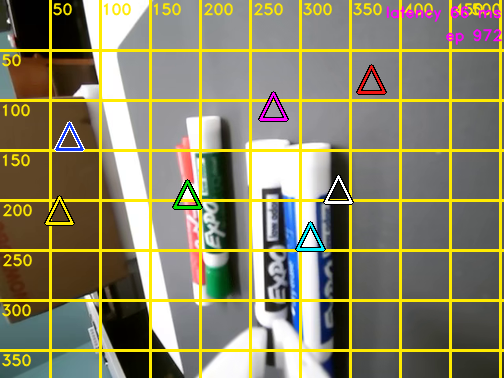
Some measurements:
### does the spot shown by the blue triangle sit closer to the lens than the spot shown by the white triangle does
Nope

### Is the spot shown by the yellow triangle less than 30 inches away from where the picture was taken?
Yep

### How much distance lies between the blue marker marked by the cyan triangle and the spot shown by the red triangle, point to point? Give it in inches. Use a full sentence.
Between the blue marker marked by the cyan triangle and the spot shown by the red triangle, the distance is 2 inches.

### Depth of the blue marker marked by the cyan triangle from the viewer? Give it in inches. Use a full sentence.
The blue marker marked by the cyan triangle sits 4 inches from the camera.

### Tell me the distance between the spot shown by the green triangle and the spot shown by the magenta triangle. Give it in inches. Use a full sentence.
The Euclidean distance from the spot shown by the green triangle to the spot shown by the magenta triangle measures 3 inches.

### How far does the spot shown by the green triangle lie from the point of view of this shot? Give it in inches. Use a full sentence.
From the lens, the spot shown by the green triangle is about 7 inches away.

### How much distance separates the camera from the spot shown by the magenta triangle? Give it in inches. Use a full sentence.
The z-distance from the camera to the spot shown by the magenta triangle is 5 inches.

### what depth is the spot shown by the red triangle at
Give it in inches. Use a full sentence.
The distance between the lens and the spot shown by the red triangle is 3 inches.

